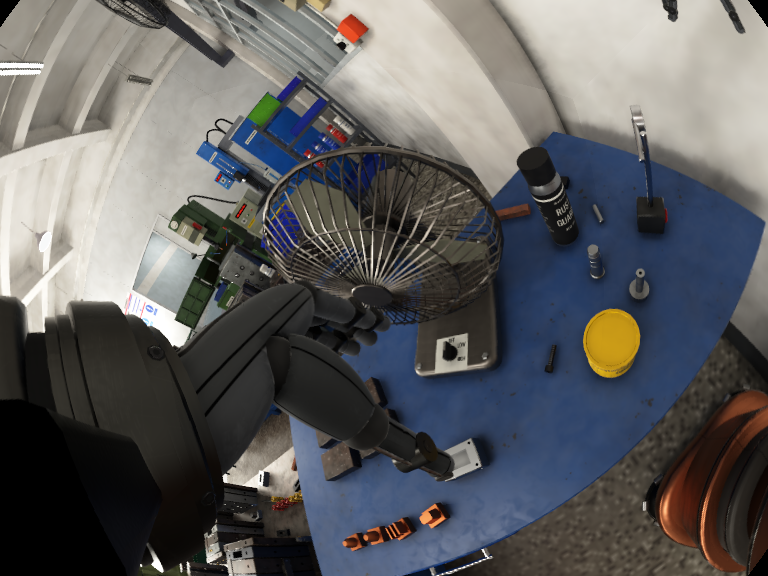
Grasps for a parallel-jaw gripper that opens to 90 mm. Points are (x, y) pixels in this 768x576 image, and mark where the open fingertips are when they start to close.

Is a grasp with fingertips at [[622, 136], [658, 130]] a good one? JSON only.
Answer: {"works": true}

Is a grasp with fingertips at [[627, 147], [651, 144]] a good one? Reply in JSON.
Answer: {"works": true}

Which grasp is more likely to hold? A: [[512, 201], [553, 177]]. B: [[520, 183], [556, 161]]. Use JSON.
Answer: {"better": "B", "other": "finger_hits_object"}

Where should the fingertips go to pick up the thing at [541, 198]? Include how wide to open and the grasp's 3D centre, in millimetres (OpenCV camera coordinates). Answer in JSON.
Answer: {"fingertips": [[519, 180], [558, 162]], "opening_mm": 79, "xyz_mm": [264, -199, 398]}

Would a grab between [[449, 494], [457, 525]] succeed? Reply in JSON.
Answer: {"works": false, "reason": "misses"}

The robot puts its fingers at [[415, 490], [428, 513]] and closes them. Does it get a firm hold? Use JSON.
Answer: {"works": false, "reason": "finger_hits_object"}

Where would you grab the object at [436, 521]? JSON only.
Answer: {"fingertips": [[430, 500], [439, 530]]}

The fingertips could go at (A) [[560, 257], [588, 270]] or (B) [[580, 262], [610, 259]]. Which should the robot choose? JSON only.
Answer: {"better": "B", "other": "slips"}

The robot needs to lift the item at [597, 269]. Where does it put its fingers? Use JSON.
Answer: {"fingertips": [[583, 257], [608, 263]]}

